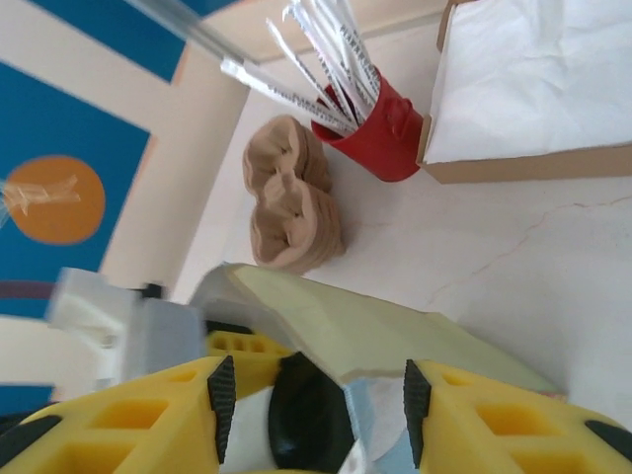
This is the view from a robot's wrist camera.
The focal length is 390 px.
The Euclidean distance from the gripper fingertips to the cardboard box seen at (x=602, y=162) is 330 mm.
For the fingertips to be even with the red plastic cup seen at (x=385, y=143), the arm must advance 351 mm.
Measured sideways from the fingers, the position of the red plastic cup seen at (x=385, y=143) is 72 mm to the right.
